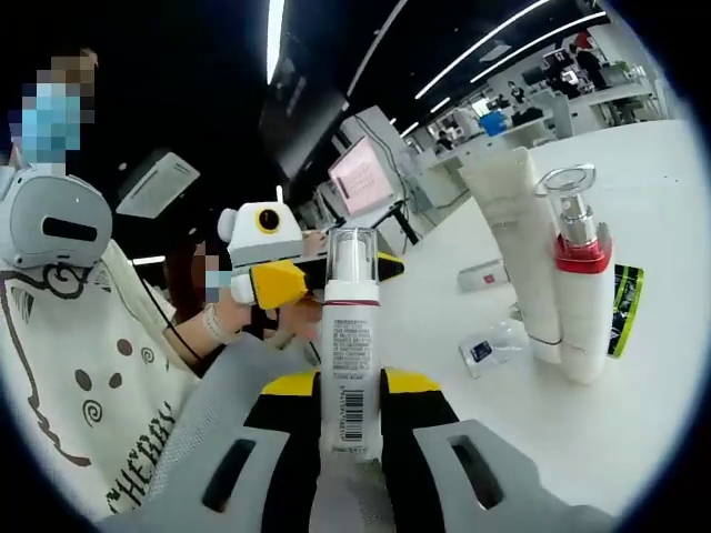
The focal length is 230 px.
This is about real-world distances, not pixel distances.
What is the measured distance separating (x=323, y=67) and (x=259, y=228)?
567mm

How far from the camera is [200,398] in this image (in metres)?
0.180

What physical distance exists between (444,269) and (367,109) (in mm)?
4826

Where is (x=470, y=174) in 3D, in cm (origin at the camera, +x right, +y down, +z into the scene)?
(8.1, -6.3, 13.7)

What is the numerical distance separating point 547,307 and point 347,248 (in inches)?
5.93

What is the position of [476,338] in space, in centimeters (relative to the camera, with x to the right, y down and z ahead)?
(14.9, 8.5, 24.6)

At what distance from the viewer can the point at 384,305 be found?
477 millimetres

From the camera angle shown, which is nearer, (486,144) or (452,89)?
(486,144)

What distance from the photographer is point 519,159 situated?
9.6 cm

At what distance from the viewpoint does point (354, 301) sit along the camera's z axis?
107mm

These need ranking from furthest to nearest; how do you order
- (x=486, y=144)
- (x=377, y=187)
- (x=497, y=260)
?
(x=486, y=144)
(x=377, y=187)
(x=497, y=260)

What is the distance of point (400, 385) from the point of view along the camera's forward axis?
0.286ft

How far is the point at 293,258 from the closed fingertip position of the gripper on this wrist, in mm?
143

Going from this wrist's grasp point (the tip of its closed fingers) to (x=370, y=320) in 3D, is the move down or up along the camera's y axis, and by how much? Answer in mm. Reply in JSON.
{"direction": "up", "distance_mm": 31}

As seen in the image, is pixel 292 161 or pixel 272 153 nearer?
pixel 292 161

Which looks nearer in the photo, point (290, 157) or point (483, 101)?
point (290, 157)

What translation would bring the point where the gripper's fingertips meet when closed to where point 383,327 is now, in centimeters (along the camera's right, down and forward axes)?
(4.5, 5.2, 28.3)

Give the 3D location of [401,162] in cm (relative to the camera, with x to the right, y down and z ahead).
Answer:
(87.5, -185.6, 381.9)

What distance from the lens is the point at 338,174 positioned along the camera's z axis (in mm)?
929

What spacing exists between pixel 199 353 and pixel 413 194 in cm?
408.7

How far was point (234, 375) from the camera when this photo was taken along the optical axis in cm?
24.4

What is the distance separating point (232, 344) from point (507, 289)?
1.287ft

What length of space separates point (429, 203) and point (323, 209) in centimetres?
282.1

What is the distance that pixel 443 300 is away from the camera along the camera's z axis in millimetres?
362

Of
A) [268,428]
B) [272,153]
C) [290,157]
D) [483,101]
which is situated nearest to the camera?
[268,428]

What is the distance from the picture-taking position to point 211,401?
187 millimetres

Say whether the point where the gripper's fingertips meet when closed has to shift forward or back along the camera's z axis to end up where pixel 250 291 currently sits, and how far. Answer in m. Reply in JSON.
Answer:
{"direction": "forward", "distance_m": 0.033}
